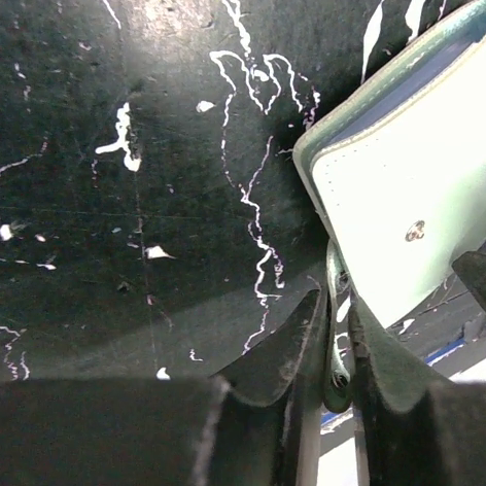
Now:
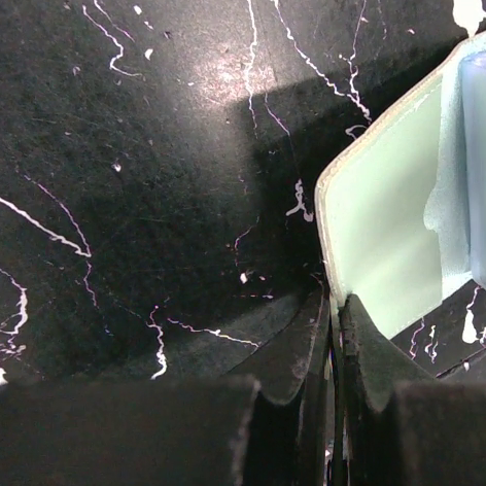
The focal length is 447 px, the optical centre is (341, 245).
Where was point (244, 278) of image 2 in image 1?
[0, 235]
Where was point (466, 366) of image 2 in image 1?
hidden
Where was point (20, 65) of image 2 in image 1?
out of view
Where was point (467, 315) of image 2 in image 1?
hidden
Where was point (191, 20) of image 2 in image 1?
out of view
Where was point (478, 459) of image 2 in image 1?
on the gripper
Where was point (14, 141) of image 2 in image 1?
out of view
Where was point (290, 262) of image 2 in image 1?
[87, 223]
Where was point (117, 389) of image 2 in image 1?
on the gripper
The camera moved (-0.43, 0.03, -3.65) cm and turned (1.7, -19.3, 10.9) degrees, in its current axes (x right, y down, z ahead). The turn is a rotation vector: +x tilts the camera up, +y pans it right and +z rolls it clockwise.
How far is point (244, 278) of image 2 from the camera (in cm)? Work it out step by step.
In image 1: (0, 235)
Lens distortion: too large to triangulate
Estimated depth ≈ 14.9 cm
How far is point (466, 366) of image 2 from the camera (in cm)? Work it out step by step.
In image 1: hidden, so can't triangulate
Estimated depth ≈ 24.8 cm
